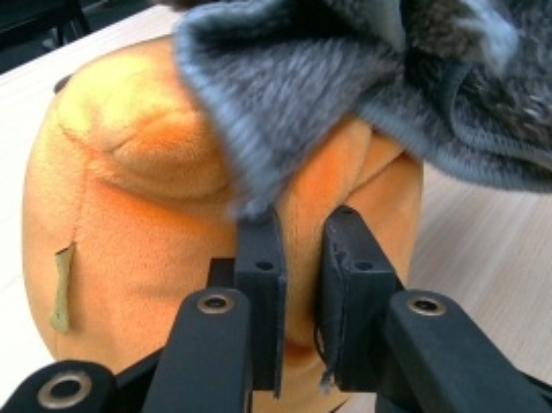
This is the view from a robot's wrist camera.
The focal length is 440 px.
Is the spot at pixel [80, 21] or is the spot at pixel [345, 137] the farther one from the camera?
spot at pixel [80, 21]

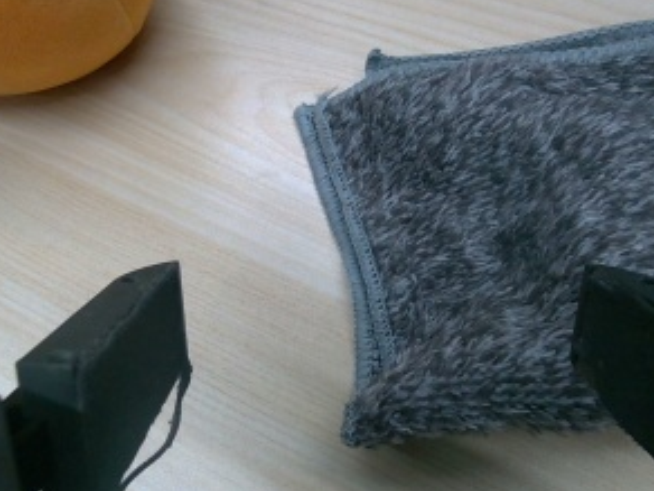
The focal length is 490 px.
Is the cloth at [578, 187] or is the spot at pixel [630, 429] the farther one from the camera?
cloth at [578, 187]

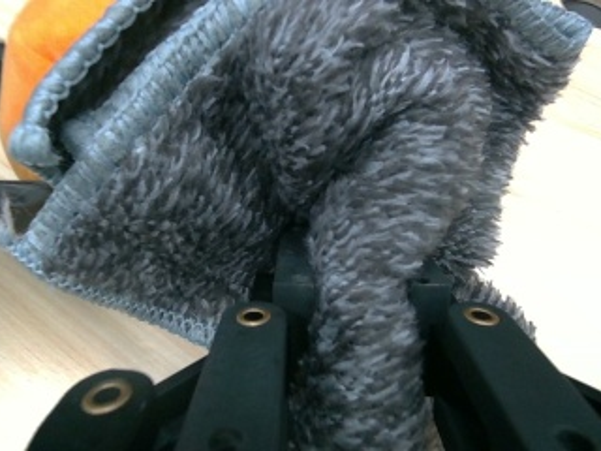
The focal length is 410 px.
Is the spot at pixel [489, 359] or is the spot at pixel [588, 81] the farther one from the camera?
spot at pixel [588, 81]

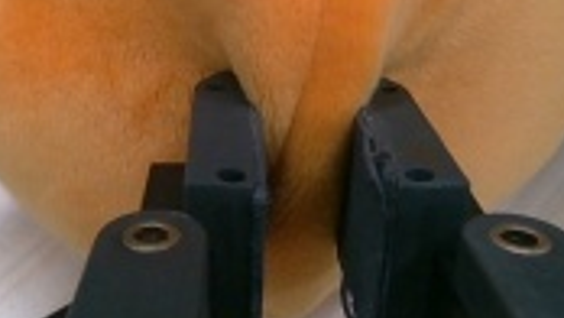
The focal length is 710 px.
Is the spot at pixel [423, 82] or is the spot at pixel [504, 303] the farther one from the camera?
spot at pixel [423, 82]

